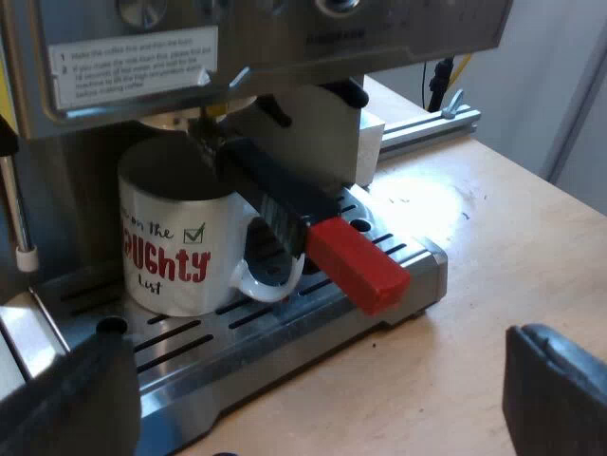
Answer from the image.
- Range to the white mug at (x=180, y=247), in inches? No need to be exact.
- 14 in
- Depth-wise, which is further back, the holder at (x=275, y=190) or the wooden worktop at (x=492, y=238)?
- The wooden worktop
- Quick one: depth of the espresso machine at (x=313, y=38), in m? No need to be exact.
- 0.28 m
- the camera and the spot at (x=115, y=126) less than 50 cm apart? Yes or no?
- Yes
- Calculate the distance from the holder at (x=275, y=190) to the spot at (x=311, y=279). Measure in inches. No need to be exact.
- 7 in
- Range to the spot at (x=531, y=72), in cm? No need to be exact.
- 143 cm
